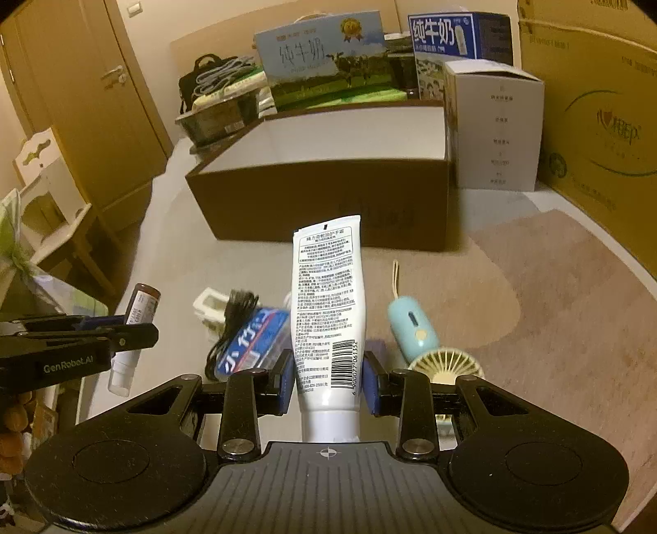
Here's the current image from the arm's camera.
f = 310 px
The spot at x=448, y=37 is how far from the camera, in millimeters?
396

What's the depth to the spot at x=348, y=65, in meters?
0.540

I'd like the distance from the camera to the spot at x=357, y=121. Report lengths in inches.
19.0

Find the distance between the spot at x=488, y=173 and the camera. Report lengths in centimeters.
39.6

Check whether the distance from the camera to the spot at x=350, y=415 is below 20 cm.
yes

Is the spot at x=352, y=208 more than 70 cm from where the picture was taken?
no

